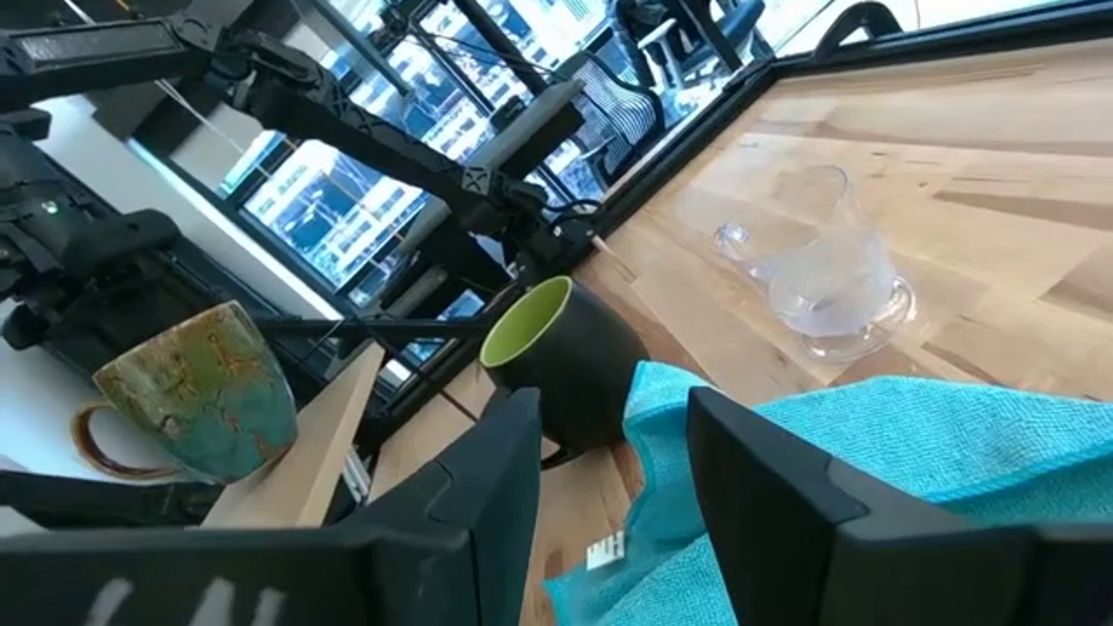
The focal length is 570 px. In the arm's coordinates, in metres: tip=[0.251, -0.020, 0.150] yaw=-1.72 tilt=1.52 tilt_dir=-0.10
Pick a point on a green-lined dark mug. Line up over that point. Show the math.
Green-lined dark mug: at (562, 348)
Where the gripper would land: below the picture
Gap right in the picture ~ -0.081 m
Gap up in the picture ~ 0.228 m
Picture right, in the arm's axes = (cos(yaw), sin(yaw)) = (cos(-1.72), sin(-1.72)) = (-0.149, -0.989)
Picture up, in the arm's axes = (-sin(yaw), cos(yaw)) = (0.989, -0.149)
Move = gap right * picture right + gap up * picture up = -0.081 * (-0.149, -0.989) + 0.228 * (0.989, -0.149) = (0.238, 0.046) m
Goal = tip + move = (0.251, -0.020) + (0.238, 0.046) = (0.489, 0.026) m
Distance to move = sqrt(0.238**2 + 0.046**2) = 0.242 m
Lined up already (within 0.02 m)? 0.242 >= 0.02, so no
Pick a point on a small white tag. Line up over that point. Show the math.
Small white tag: at (609, 548)
Where the gripper would land: below the picture
Gap right in the picture ~ -0.116 m
Gap up in the picture ~ 0.144 m
Picture right, in the arm's axes = (cos(yaw), sin(yaw)) = (cos(-1.72), sin(-1.72)) = (-0.149, -0.989)
Picture up, in the arm's axes = (-sin(yaw), cos(yaw)) = (0.989, -0.149)
Move = gap right * picture right + gap up * picture up = -0.116 * (-0.149, -0.989) + 0.144 * (0.989, -0.149) = (0.160, 0.093) m
Goal = tip + move = (0.251, -0.020) + (0.160, 0.093) = (0.411, 0.073) m
Distance to move = sqrt(0.160**2 + 0.093**2) = 0.185 m
Lined up already (within 0.02 m)? 0.185 >= 0.02, so no
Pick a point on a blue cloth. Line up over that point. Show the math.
Blue cloth: at (995, 451)
Where the gripper would land: below the picture
Gap right in the picture ~ 0.066 m
Gap up in the picture ~ 0.069 m
Picture right, in the arm's axes = (cos(yaw), sin(yaw)) = (cos(-1.72), sin(-1.72)) = (-0.149, -0.989)
Picture up, in the arm's axes = (-sin(yaw), cos(yaw)) = (0.989, -0.149)
Move = gap right * picture right + gap up * picture up = 0.066 * (-0.149, -0.989) + 0.069 * (0.989, -0.149) = (0.058, -0.076) m
Goal = tip + move = (0.251, -0.020) + (0.058, -0.076) = (0.309, -0.096) m
Distance to move = sqrt(0.058**2 + (-0.076)**2) = 0.096 m
Lined up already (within 0.02 m)? 0.096 >= 0.02, so no
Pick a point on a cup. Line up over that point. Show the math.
Cup: at (195, 383)
Where the gripper would land: below the picture
Gap right in the picture ~ -0.291 m
Gap up in the picture ~ 0.234 m
Picture right, in the arm's axes = (cos(yaw), sin(yaw)) = (cos(-1.72), sin(-1.72)) = (-0.149, -0.989)
Picture up, in the arm's axes = (-sin(yaw), cos(yaw)) = (0.989, -0.149)
Move = gap right * picture right + gap up * picture up = -0.291 * (-0.149, -0.989) + 0.234 * (0.989, -0.149) = (0.275, 0.253) m
Goal = tip + move = (0.251, -0.020) + (0.275, 0.253) = (0.526, 0.233) m
Distance to move = sqrt(0.275**2 + 0.253**2) = 0.374 m
Lined up already (within 0.02 m)? 0.374 >= 0.02, so no
